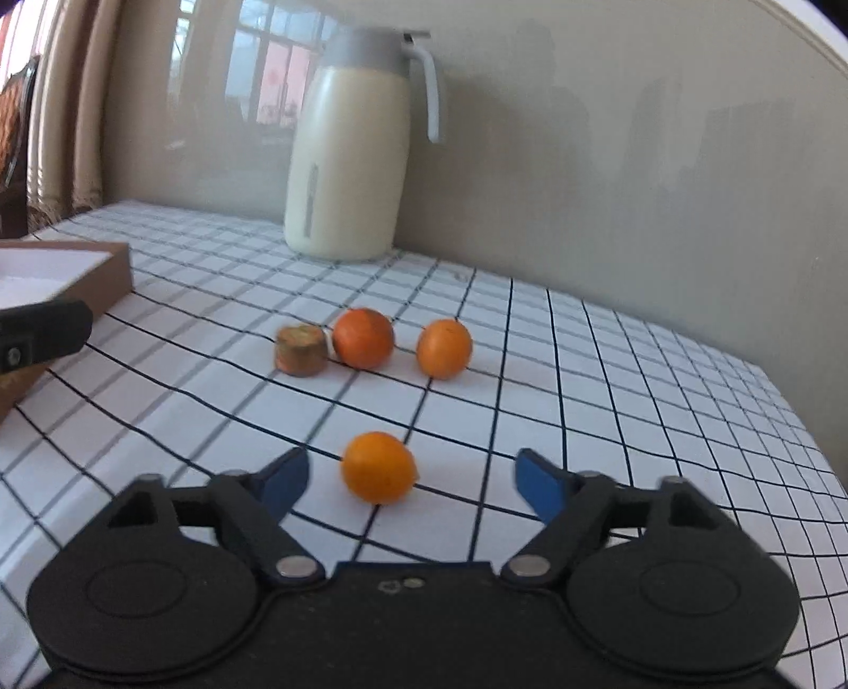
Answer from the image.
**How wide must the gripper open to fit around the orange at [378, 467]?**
~33 millimetres

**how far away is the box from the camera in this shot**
~249 millimetres

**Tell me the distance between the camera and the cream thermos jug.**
~352 millimetres

